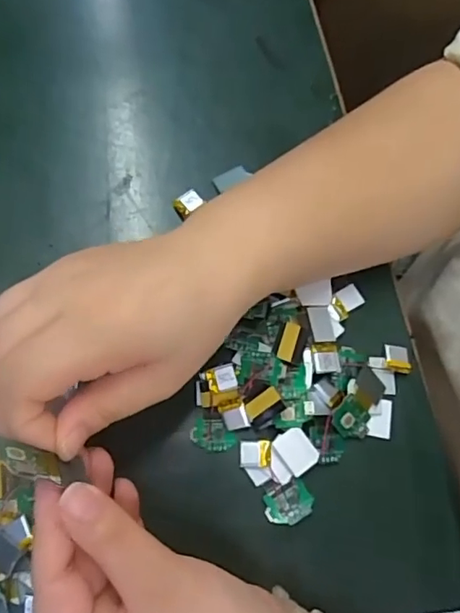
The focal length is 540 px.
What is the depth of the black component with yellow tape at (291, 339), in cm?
30.6
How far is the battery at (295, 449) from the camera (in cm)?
29.2
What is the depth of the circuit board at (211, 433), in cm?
30.1
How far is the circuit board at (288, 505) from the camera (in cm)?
28.8
